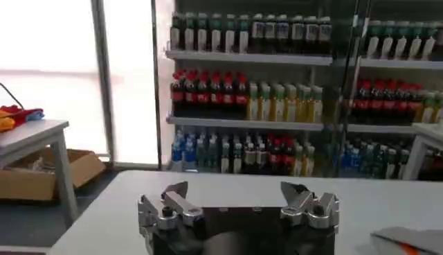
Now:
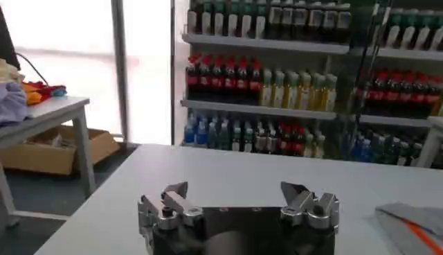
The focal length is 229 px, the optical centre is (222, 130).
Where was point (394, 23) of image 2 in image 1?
[373, 34]
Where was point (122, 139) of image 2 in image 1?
[108, 158]
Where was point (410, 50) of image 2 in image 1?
[390, 60]
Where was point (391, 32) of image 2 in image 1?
[371, 43]
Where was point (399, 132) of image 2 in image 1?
[386, 139]
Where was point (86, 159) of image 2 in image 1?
[65, 185]
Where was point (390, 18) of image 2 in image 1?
[369, 29]
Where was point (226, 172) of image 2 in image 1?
[212, 199]
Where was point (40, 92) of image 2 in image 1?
[13, 117]
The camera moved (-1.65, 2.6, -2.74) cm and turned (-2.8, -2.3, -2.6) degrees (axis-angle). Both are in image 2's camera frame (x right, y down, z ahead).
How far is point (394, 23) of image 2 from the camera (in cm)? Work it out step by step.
In image 1: (373, 34)
Lens distortion: small
Corrected for the turn = (373, 34) rotated by (2.8, 2.3, 2.6) degrees = (395, 25)
Shift in y = 25 - 23 = 2 px, too small to triangulate
Depth by eye ≈ 116.5 cm
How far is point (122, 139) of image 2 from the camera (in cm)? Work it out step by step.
In image 1: (108, 158)
Lens distortion: small
Corrected for the turn = (108, 158) rotated by (2.8, 2.3, 2.6) degrees = (119, 141)
Shift in x = 119 - 122 = -3 px, too small to triangulate
Depth by eye ≈ 213.7 cm
